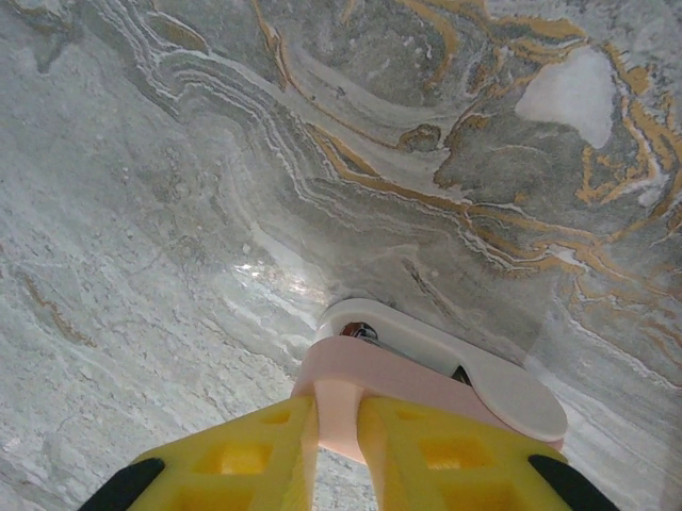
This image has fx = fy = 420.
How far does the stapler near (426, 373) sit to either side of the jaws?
right by 0.8 in

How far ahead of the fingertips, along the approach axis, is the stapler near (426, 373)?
0.3 in

